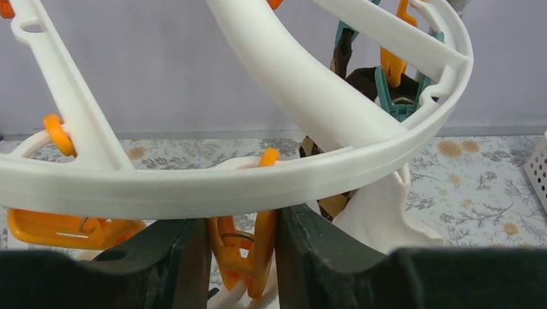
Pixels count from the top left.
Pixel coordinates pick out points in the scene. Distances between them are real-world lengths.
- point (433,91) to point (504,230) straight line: 0.534 m.
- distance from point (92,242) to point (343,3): 0.187 m.
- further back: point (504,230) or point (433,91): Point (504,230).
